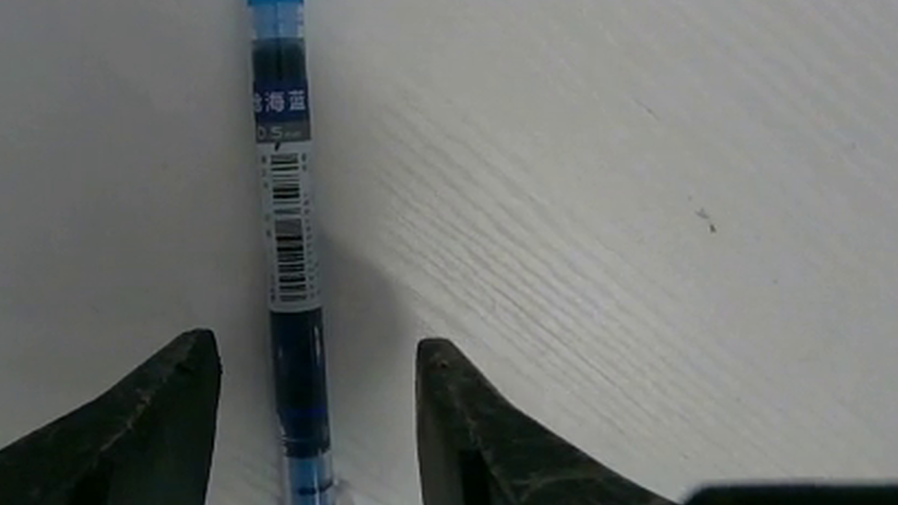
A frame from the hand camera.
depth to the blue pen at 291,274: 15 cm.
